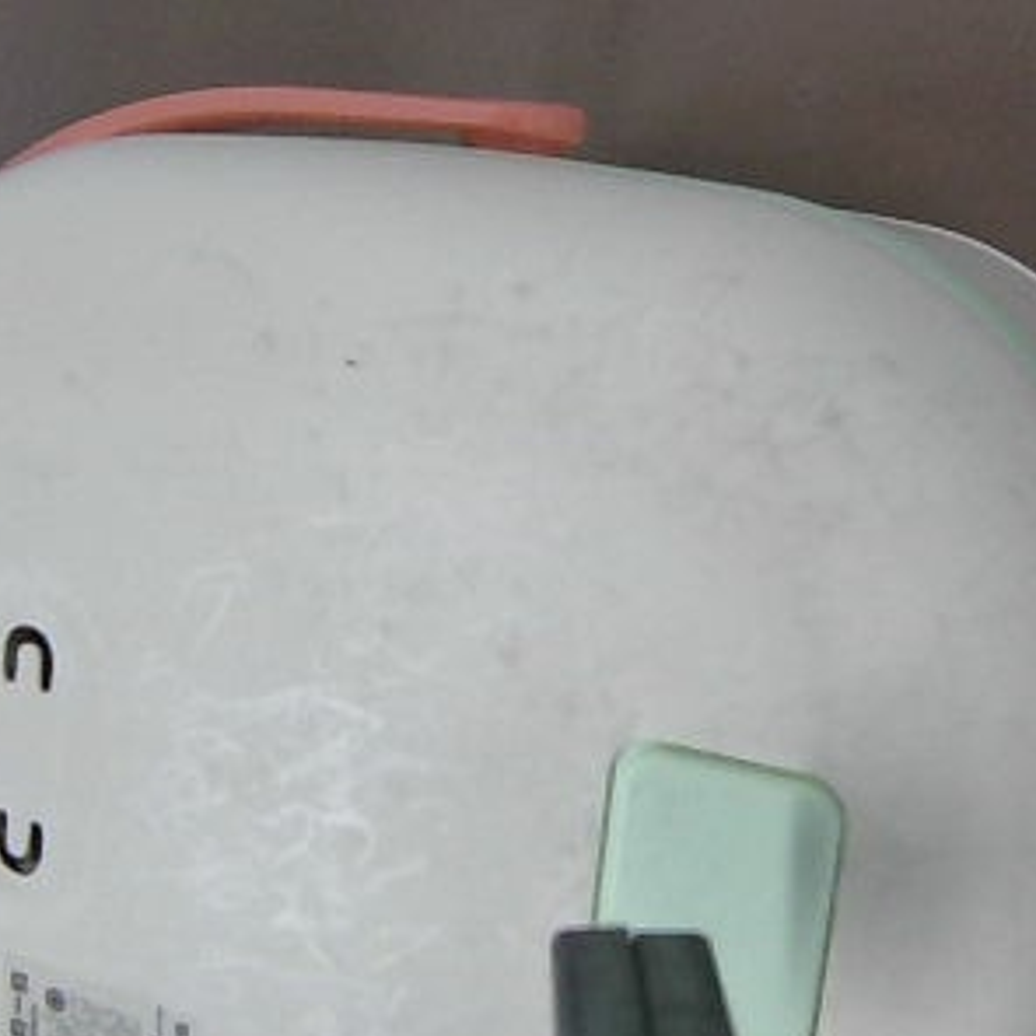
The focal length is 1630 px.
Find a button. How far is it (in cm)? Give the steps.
Pixel: (729, 887)
Edge pixels: (596, 900), (831, 938)
Size in the image = sqrt((831 - 596)^2 + (938 - 900)^2) = 238 px
Real size: about 2.6 cm
Depth = focal length * real size / size in the image = 1630 * 2.6 / 238 = 17.8 cm
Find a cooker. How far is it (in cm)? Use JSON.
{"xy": [435, 656], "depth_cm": 18.6}
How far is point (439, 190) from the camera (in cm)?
19.5
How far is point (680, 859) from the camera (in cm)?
17.8
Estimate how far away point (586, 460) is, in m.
0.179
